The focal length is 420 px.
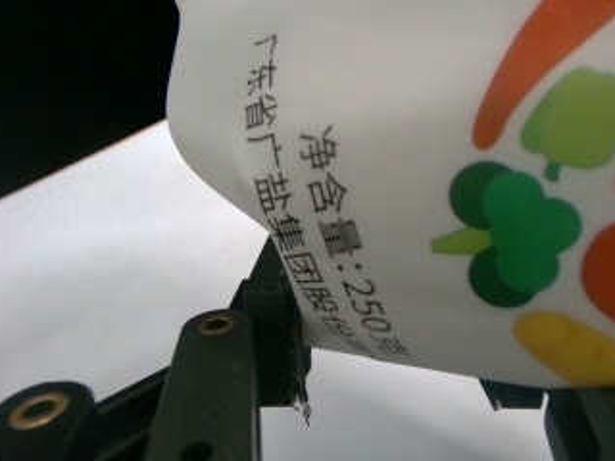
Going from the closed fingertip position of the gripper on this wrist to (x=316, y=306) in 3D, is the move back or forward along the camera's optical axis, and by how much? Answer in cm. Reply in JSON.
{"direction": "back", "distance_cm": 3.5}

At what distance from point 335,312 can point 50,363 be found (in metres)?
0.201

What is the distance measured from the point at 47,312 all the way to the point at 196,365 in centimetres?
22.6

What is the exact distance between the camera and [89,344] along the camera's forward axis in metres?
0.222

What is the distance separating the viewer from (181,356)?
0.222 feet

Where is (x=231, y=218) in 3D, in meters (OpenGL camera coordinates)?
(-0.050, 0.008, -0.287)

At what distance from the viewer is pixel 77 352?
0.721ft

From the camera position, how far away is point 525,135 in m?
0.049

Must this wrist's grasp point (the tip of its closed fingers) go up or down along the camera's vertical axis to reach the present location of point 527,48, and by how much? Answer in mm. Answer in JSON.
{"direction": "up", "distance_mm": 28}

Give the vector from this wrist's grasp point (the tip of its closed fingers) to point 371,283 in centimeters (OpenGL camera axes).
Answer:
(-0.9, -0.2, 4.5)

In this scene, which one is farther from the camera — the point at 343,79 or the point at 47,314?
the point at 47,314

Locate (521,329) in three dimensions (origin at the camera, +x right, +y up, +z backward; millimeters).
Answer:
(31, -14, -58)

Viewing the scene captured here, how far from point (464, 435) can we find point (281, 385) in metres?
0.104

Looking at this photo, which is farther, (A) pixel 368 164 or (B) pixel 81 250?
(B) pixel 81 250

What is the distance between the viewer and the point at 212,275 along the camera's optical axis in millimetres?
245

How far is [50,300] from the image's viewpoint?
0.256 meters

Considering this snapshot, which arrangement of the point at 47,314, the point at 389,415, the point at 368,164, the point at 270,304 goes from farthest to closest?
the point at 47,314
the point at 389,415
the point at 270,304
the point at 368,164

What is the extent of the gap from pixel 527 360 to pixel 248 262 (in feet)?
0.655

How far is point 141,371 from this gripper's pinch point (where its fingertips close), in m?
0.146

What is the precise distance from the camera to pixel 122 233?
0.297 metres

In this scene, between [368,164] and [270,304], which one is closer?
[368,164]

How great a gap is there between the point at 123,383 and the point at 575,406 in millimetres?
193

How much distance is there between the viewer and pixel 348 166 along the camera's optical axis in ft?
0.196

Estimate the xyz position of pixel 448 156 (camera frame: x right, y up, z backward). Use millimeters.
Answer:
(19, 10, -53)

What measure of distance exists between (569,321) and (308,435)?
0.133 m

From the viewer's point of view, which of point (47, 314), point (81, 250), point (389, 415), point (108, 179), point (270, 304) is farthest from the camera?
point (108, 179)

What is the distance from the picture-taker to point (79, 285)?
261 millimetres
